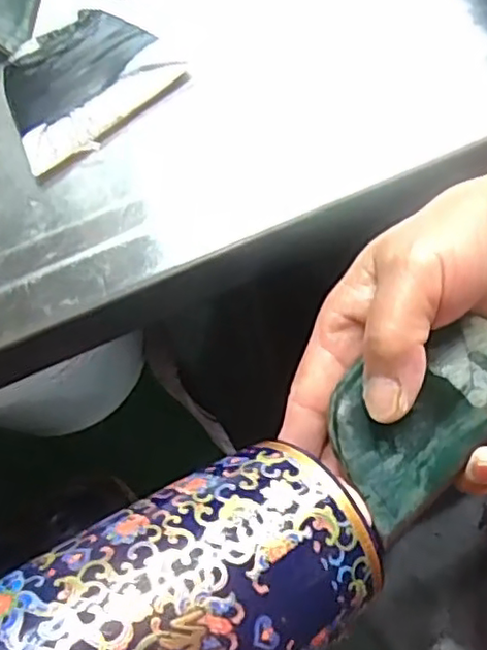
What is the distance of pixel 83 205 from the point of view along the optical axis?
320 millimetres

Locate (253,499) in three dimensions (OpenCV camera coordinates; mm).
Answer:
(3, 57, 216)

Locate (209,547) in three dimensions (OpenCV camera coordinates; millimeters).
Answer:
(-10, 68, 201)

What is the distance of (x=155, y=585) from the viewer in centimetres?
19.1

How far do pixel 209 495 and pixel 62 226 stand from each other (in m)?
0.156

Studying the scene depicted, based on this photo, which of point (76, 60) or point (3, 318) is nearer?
point (3, 318)

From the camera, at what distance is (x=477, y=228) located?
0.824 feet

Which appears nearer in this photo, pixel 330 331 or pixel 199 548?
pixel 199 548

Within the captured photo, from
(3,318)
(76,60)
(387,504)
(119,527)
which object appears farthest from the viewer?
(76,60)

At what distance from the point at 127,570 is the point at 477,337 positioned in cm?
15.7

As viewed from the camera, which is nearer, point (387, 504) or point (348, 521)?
point (348, 521)

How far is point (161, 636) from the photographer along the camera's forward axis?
182 mm

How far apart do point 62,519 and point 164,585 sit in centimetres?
51.2

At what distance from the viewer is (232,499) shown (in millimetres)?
215

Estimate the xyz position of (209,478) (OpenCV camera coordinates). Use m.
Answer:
(-0.011, 0.052, 0.227)

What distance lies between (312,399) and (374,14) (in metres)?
0.289

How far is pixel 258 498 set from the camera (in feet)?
0.711

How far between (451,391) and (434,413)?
1.1 cm

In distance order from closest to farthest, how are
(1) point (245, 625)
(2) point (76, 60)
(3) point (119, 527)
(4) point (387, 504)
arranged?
1. (1) point (245, 625)
2. (3) point (119, 527)
3. (4) point (387, 504)
4. (2) point (76, 60)

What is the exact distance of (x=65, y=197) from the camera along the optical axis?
1.055 ft

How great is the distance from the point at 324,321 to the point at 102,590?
0.426 ft

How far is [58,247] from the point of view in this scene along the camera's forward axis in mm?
308

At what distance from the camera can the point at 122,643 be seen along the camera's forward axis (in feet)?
0.585
